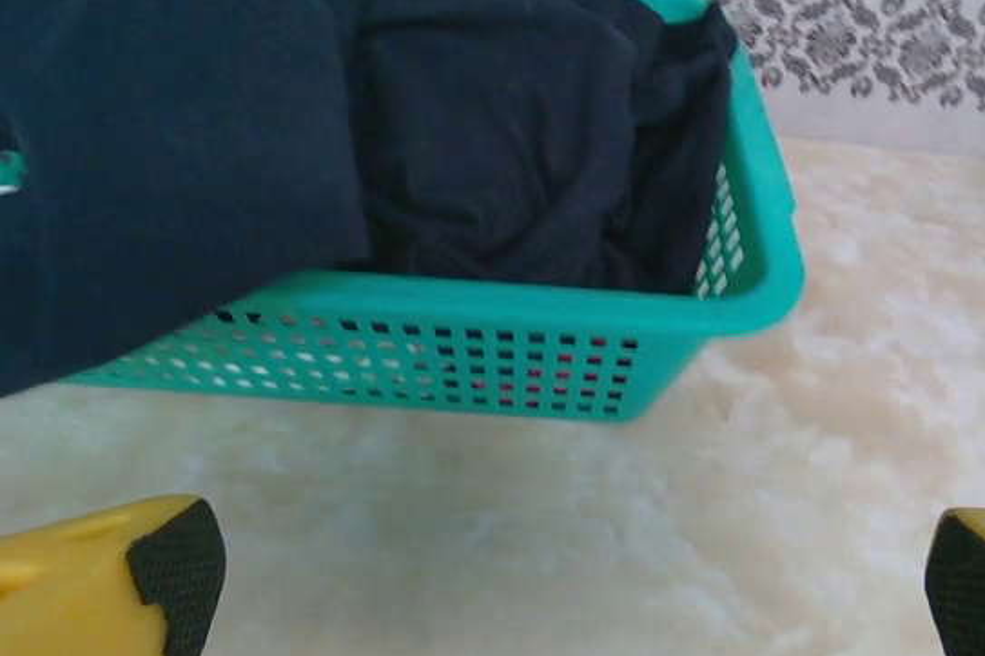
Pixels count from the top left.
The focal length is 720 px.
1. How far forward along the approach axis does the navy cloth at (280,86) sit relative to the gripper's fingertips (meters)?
0.112 meters
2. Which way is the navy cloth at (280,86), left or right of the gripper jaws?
left
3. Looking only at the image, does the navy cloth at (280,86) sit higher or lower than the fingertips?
higher
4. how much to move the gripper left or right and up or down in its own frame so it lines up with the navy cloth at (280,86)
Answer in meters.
left by 0.074 meters, then up by 0.037 meters
